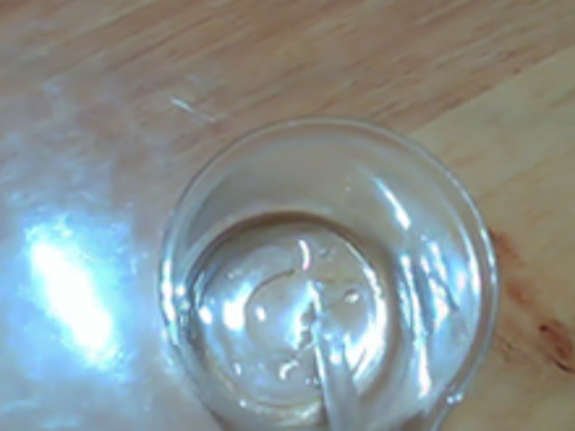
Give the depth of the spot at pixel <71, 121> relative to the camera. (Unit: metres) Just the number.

0.381

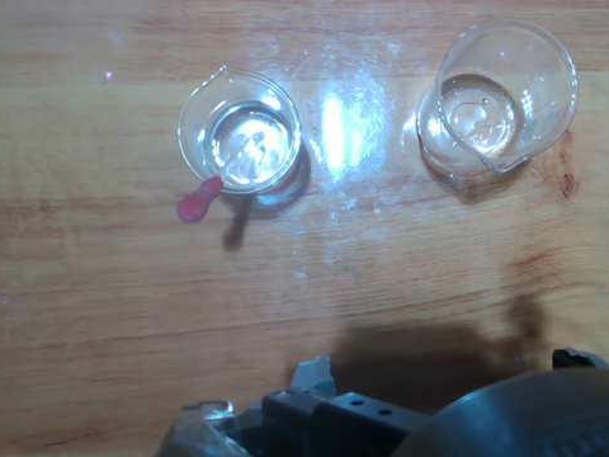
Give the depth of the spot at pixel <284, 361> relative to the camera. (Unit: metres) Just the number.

0.430

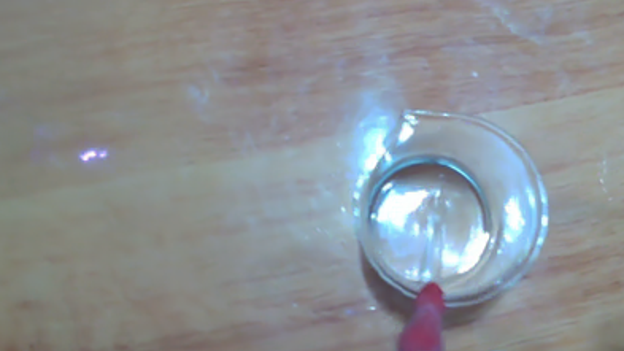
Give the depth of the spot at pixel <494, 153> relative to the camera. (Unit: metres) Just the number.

0.352

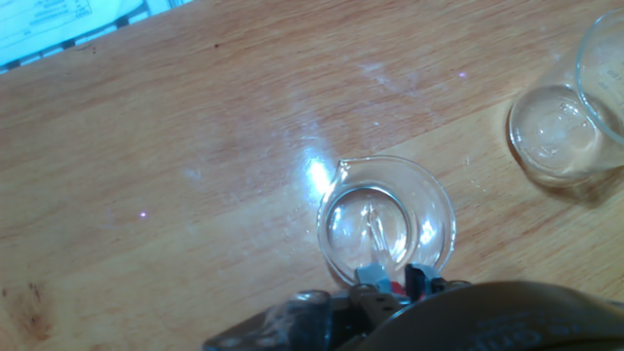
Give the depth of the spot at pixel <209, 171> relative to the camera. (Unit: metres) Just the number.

0.322

